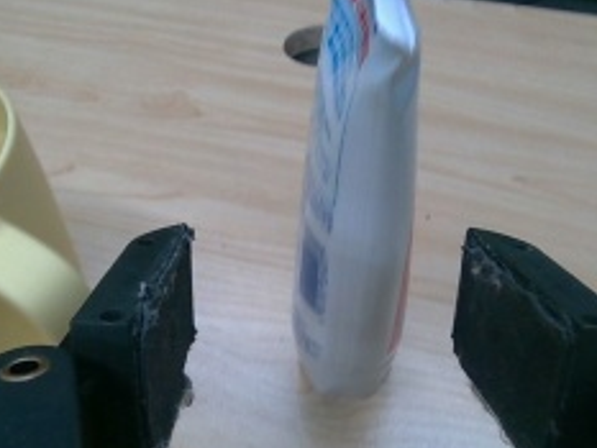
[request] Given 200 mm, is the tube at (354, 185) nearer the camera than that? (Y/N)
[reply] Y
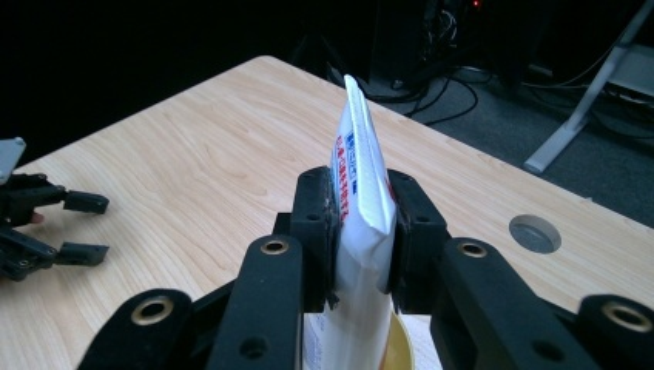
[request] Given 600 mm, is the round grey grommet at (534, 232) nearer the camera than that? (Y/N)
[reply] Y
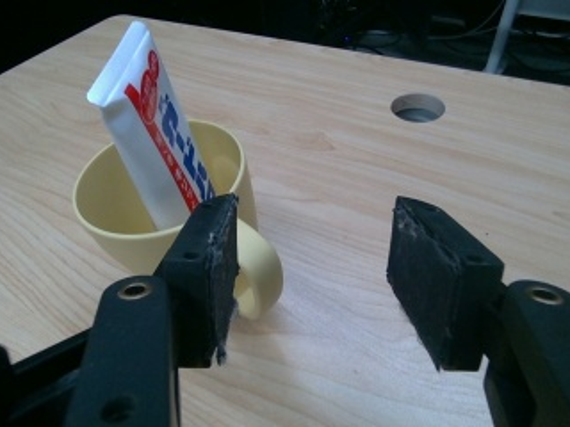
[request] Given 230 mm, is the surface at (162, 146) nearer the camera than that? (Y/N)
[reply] Y
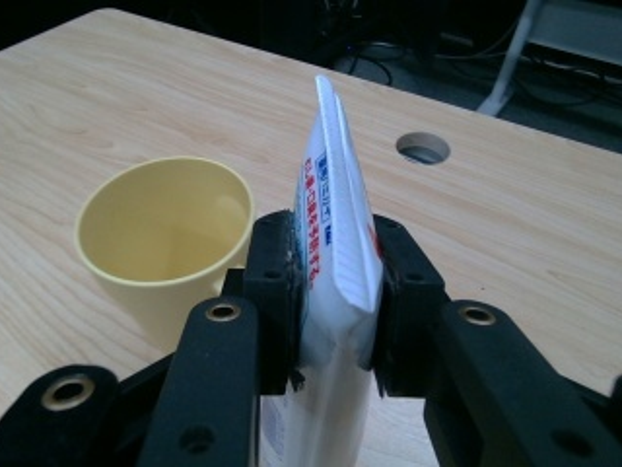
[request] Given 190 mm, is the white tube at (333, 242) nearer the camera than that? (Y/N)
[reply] Y
